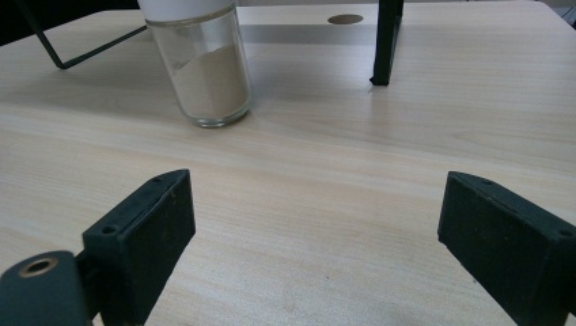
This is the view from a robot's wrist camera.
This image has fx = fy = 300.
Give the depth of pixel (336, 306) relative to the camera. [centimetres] 12.5 centimetres.
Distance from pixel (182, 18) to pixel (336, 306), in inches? My estimate is 7.4 inches.
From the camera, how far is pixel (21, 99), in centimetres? Maybe 31.3 centimetres.
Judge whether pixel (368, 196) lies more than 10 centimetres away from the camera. Yes.
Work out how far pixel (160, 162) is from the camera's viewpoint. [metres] It's 0.211 metres away.
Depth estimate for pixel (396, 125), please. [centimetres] 21.8 centimetres, roughly.
